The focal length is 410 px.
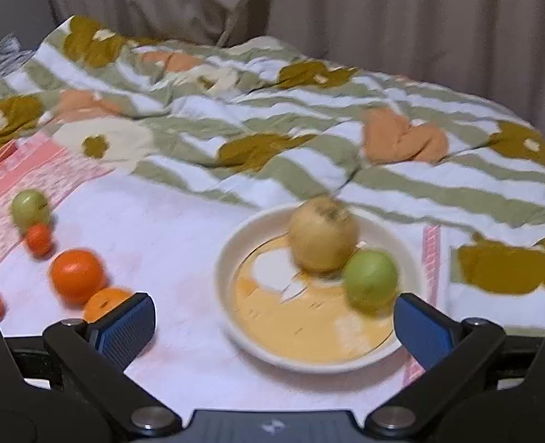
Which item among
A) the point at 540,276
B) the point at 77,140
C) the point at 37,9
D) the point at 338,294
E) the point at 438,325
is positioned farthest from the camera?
the point at 37,9

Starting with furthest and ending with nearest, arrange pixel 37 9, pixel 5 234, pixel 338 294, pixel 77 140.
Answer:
pixel 37 9, pixel 77 140, pixel 5 234, pixel 338 294

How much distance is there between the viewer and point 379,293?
13.58 inches

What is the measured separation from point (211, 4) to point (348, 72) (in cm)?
56.7

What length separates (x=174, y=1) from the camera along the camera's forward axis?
53.01 inches

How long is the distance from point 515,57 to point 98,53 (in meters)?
1.395

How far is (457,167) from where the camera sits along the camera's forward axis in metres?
0.861

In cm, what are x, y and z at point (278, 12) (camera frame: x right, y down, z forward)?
(2.4, -75.7, 135.9)

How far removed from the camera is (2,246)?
1.410ft

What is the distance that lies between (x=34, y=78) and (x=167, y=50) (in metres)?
0.512

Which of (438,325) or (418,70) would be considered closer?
(438,325)

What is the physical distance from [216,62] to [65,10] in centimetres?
90.2

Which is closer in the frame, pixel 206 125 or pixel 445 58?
pixel 206 125

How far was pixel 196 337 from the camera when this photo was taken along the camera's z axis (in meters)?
0.354

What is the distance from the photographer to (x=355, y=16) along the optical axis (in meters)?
1.293

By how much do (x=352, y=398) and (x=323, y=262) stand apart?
13.1cm

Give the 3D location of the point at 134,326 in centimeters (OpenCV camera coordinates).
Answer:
(-4.0, 3.1, 11.2)

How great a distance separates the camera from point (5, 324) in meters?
0.349

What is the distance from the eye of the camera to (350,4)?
49.95 inches

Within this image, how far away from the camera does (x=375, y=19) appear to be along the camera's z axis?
128.0cm

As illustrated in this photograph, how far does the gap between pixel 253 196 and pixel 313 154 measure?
0.180m

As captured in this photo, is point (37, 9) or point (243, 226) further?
point (37, 9)

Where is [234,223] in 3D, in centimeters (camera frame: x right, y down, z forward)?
(-4.4, 0.2, 47.2)
